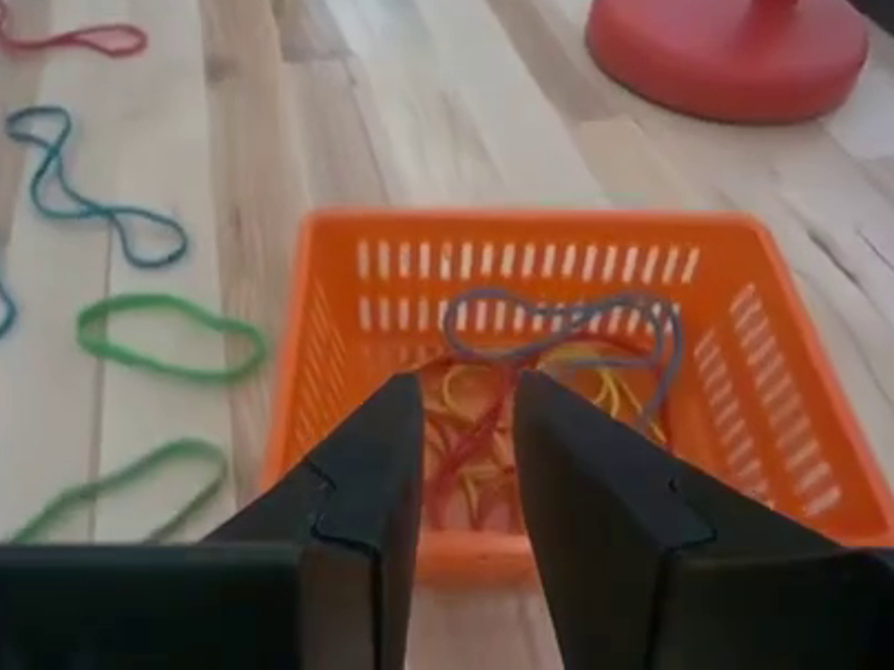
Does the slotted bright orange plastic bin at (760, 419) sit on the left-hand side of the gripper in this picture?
nope

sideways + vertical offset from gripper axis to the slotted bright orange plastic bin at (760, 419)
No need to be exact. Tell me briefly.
Shift 10cm to the right and 6cm down.

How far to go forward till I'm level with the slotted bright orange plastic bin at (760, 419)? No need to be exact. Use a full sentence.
The along-axis distance from the fingertips to the slotted bright orange plastic bin at (760, 419) works out to 10cm.

